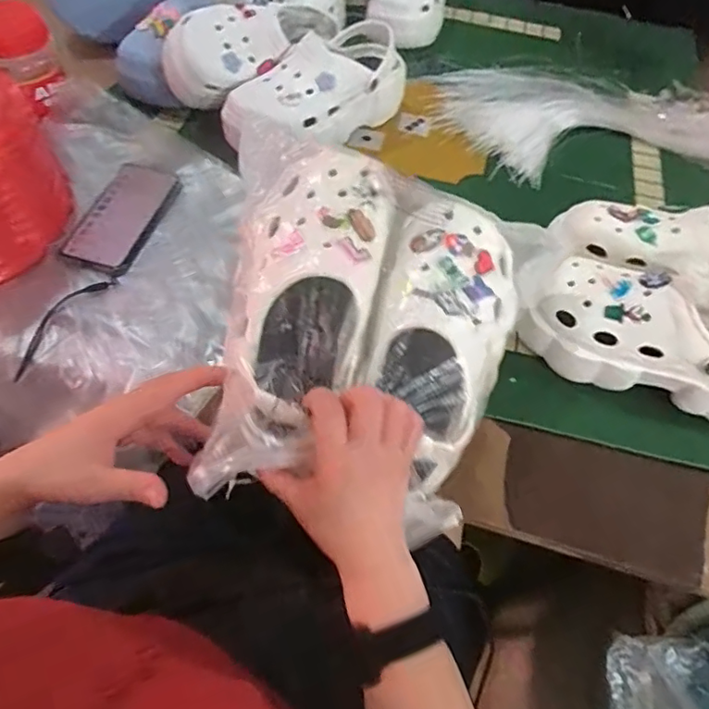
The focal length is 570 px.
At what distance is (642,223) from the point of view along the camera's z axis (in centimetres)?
61.2

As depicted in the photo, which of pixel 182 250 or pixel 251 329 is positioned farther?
pixel 182 250

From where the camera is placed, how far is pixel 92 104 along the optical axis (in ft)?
2.280

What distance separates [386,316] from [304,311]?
0.064 m

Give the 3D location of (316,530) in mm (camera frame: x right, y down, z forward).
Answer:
(-27, 124, 400)

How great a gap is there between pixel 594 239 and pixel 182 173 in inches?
19.45

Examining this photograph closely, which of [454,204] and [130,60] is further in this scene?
[130,60]

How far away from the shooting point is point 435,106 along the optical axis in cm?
82.5

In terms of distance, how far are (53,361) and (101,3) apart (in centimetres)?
56.3

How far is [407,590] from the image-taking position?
1.257 feet

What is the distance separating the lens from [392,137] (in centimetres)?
78.9

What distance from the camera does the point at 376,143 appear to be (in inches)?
30.87

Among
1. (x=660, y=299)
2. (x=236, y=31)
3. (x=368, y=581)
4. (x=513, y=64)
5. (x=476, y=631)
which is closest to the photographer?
(x=368, y=581)

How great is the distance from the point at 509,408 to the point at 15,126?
0.574 m

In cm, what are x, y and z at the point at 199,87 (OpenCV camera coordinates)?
(-19.4, -33.4, 70.9)

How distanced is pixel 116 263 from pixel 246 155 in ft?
0.738

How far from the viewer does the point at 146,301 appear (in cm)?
60.0

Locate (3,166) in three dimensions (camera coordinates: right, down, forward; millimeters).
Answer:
(-338, -181, 546)

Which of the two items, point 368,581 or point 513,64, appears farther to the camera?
point 513,64

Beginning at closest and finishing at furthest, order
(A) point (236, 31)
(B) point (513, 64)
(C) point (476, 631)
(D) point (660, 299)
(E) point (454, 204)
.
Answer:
(E) point (454, 204) → (D) point (660, 299) → (C) point (476, 631) → (A) point (236, 31) → (B) point (513, 64)

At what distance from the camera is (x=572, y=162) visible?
77.7 centimetres

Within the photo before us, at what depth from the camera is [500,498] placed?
1.693ft

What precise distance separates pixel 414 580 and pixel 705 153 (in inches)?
30.25
